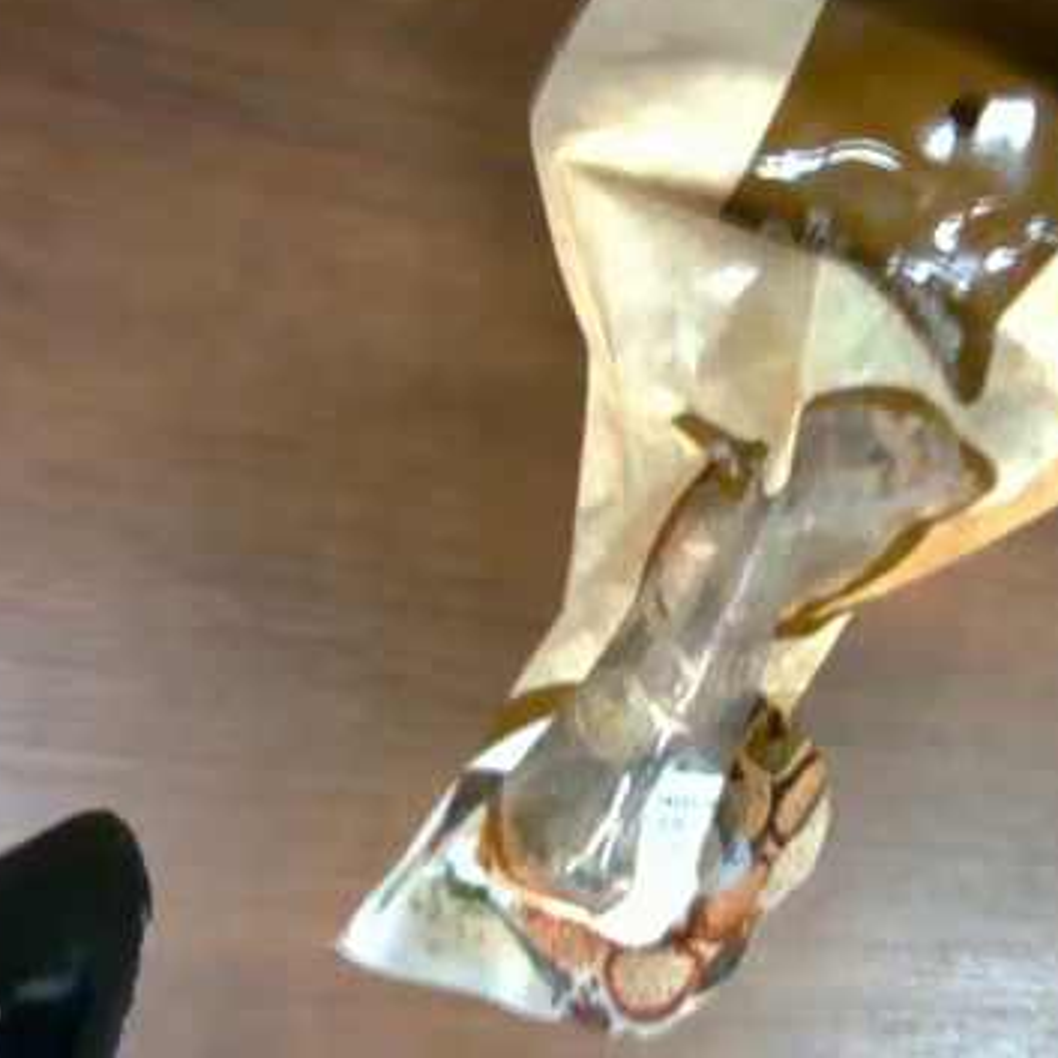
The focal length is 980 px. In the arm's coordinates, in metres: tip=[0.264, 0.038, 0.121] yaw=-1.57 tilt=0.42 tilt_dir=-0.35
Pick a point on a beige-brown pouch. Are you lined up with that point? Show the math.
Beige-brown pouch: at (915, 304)
Going straight down, the gripper lands at: (600, 684)
Offset right in the image ≈ 0.063 m
Offset up in the image ≈ 0.072 m
Image right, in the arm's axes = (cos(yaw), sin(yaw)) = (cos(-1.57), sin(-1.57)) = (0.001, -1.000)
Image up, in the arm's axes = (-sin(yaw), cos(yaw)) = (1.000, 0.001)
Move = offset right × image right + offset up × image up = 0.063 × (0.001, -1.000) + 0.072 × (1.000, 0.001) = (0.072, -0.063) m
Goal = tip + move = (0.264, 0.038) + (0.072, -0.063) = (0.336, -0.025) m
Distance to move = √(0.072² + (-0.063)²) = 0.096 m
Lined up (within 0.02 m)? 0.096 ≥ 0.02, so no
